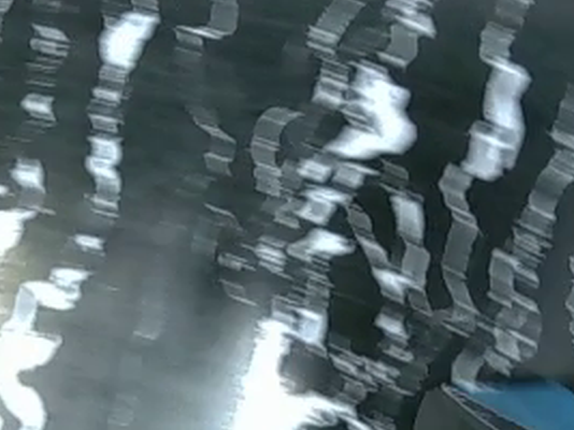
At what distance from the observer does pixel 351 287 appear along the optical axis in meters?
0.397

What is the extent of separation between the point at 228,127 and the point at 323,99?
0.150ft

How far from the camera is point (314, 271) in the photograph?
39.9 centimetres

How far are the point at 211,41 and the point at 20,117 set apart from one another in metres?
0.101

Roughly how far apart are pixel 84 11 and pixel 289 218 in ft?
0.465

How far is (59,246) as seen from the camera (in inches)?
15.98

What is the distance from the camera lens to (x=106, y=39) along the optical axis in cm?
41.1

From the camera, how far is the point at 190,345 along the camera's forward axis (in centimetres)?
40.0

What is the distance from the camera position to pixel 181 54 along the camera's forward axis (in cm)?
40.9

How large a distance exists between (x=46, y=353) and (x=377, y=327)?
0.161 metres

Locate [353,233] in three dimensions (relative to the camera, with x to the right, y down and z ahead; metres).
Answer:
(0.030, 0.009, 0.399)

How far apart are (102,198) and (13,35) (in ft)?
0.306

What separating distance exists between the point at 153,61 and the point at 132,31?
0.060 feet

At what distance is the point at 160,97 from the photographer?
40.8 cm

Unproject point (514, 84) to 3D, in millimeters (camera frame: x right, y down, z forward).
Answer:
(101, -57, 400)

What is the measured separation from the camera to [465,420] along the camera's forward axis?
0.418ft

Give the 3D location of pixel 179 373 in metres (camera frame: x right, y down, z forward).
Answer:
(-0.052, 0.076, 0.399)

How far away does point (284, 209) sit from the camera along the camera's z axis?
0.401m
